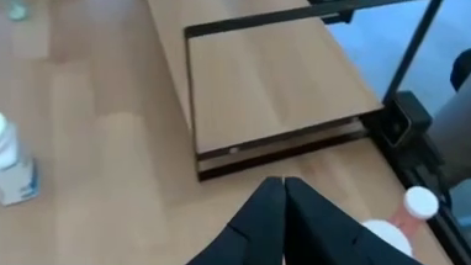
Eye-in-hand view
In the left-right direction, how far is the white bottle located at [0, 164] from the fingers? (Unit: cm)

From here, 21 cm left.

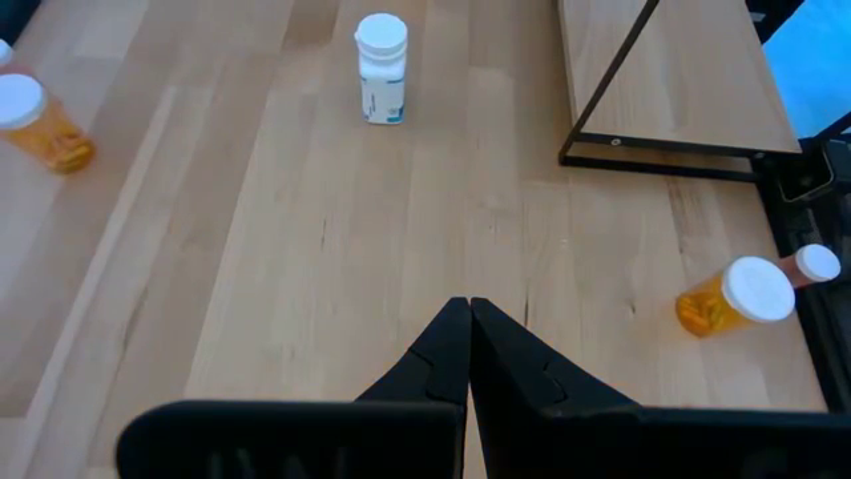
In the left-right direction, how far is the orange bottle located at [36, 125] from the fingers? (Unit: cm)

From here, 29 cm left.

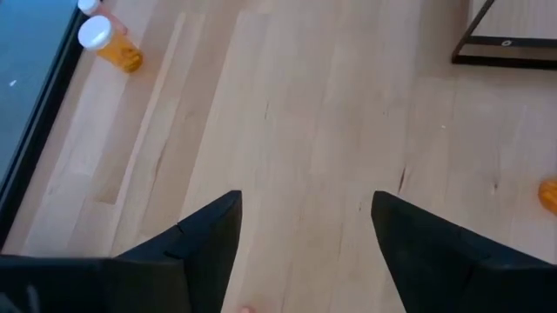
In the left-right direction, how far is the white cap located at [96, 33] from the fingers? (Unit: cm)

From here, 24 cm left.

